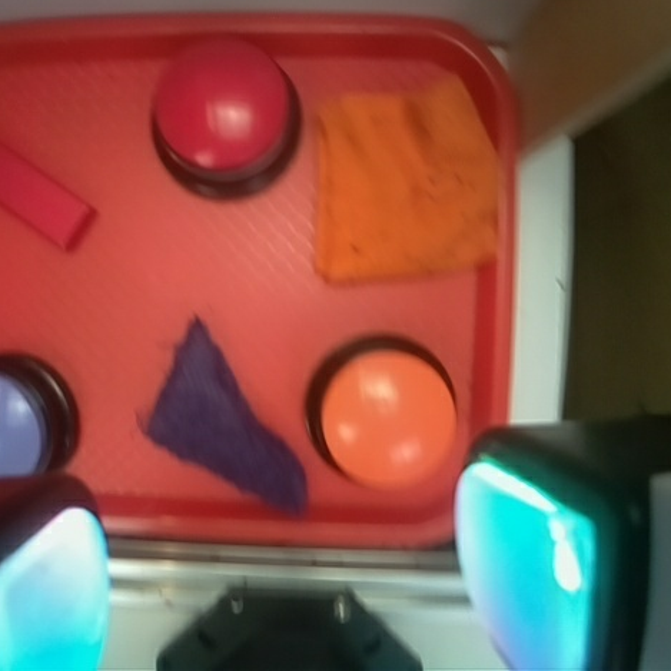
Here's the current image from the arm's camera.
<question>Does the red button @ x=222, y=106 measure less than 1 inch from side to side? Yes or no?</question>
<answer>No.</answer>
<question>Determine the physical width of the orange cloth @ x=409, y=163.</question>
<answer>~3.7 inches.</answer>
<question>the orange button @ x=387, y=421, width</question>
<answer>~2.8 inches.</answer>
